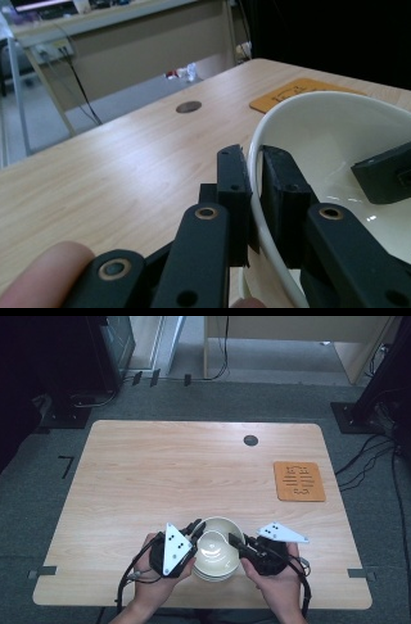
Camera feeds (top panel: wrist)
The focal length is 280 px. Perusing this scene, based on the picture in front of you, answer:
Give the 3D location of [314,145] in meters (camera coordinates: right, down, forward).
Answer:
(0.061, -0.005, 0.153)

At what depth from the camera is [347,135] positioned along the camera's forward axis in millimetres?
148

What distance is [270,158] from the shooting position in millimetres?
93

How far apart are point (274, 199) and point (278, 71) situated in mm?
547

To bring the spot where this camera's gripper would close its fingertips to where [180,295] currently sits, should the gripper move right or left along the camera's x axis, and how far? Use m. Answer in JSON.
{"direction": "left", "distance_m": 0.023}

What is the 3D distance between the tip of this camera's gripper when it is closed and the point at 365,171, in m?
0.06

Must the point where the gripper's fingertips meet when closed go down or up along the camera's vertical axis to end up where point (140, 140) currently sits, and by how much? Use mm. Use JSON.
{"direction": "up", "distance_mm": 29}

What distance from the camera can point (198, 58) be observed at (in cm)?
181.9

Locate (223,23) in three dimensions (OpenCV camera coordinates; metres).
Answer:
(0.123, -0.843, 1.794)

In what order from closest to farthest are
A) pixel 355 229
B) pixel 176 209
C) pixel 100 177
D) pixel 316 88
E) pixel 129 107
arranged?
pixel 355 229 < pixel 176 209 < pixel 100 177 < pixel 316 88 < pixel 129 107

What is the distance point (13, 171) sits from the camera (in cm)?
46.1

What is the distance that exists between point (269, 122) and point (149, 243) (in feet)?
0.69

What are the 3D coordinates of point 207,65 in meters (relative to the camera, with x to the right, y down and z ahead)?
(0.020, -0.719, 2.282)

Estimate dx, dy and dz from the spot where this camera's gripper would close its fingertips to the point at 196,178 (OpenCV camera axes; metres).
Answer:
(-0.030, 0.023, 0.235)

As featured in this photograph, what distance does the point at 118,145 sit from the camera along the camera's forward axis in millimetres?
456

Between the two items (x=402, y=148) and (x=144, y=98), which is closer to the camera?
(x=402, y=148)

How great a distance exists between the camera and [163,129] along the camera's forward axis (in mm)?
470

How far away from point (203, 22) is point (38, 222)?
5.417ft

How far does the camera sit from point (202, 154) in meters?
0.39

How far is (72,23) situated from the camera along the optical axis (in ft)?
4.50

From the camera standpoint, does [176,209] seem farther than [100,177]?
No

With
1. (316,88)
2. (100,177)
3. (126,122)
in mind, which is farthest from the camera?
(126,122)

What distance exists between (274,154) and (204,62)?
2.31 meters

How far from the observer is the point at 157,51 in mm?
1654

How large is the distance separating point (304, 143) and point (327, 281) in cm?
9.8

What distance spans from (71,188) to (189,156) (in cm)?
16.4

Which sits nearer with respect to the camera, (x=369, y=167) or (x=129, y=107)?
(x=369, y=167)
